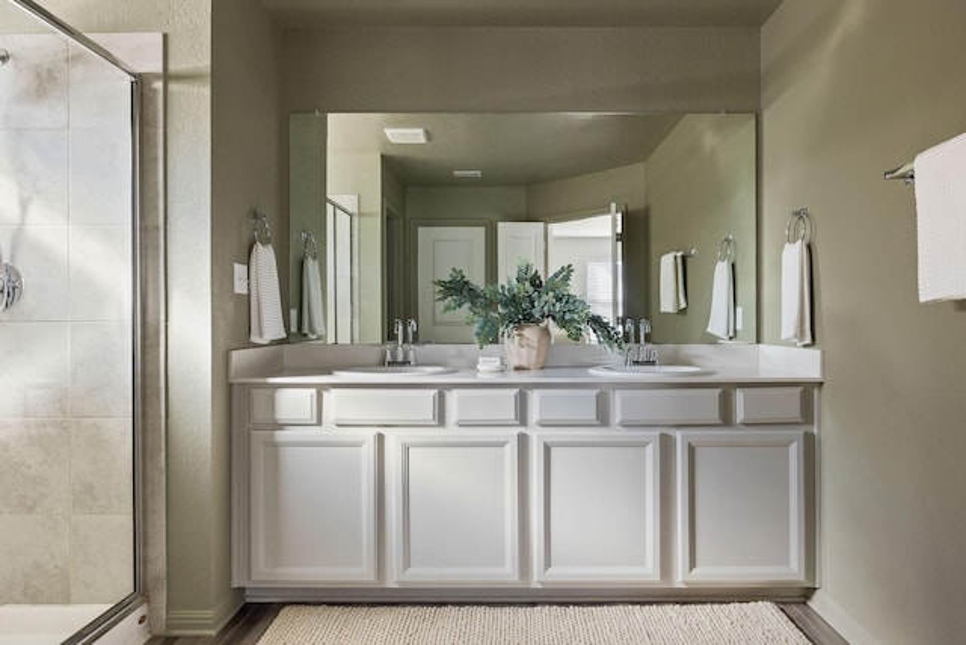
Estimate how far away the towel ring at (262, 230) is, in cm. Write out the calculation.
Opposite edges: (260, 212), (263, 245)
Actual span ≈ 13.0 cm
Span in pixels = √((263 - 260)² + (245 - 212)²) = 33 px
Focal length ≈ 680 px
Distance = focal length · actual span / span in pixels = 680 · 13.0 / 33 = 267.9 cm
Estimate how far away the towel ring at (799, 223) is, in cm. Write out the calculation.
Opposite edges: (799, 208), (799, 241)
Actual span ≈ 12.3 cm
Span in pixels = 241 - 208 = 33 px
Distance = focal length · actual span / span in pixels = 680 · 12.3 / 33 = 253.5 cm
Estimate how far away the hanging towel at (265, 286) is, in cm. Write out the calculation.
Opposite edges: (265, 244), (268, 343)
Actual span ≈ 37.2 cm
Span in pixels = √((268 - 265)² + (343 - 244)²) = 99 px
Distance = focal length · actual span / span in pixels = 680 · 37.2 / 99 = 255.5 cm
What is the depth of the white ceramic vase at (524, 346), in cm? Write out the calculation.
Opposite edges: (503, 341), (551, 341)
Actual span ≈ 19.5 cm
Span in pixels = 551 - 503 = 48 px
Distance = focal length · actual span / span in pixels = 680 · 19.5 / 48 = 276.2 cm
